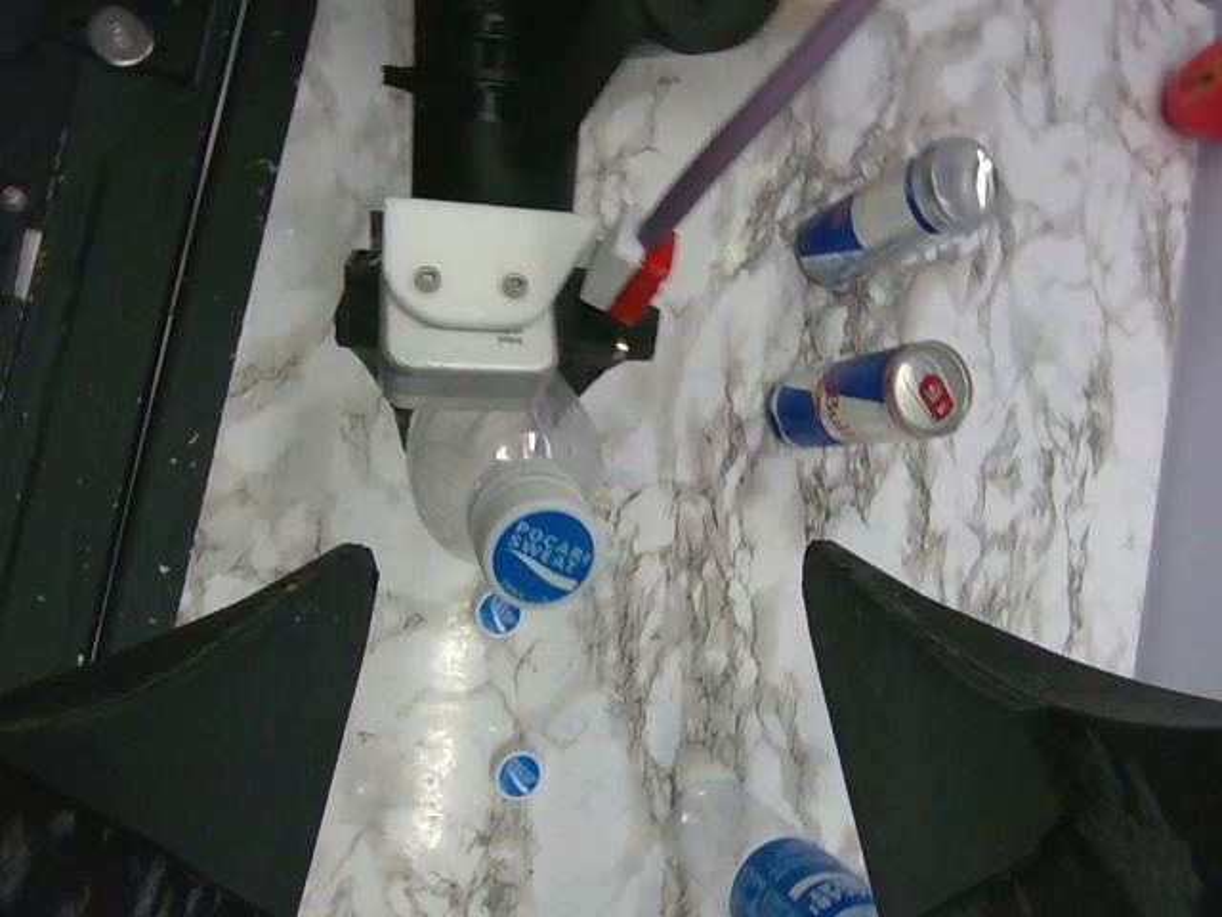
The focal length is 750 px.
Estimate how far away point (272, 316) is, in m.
0.42
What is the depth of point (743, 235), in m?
0.51
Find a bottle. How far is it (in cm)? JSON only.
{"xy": [503, 478], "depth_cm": 18.9}
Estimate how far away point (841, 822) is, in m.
0.52
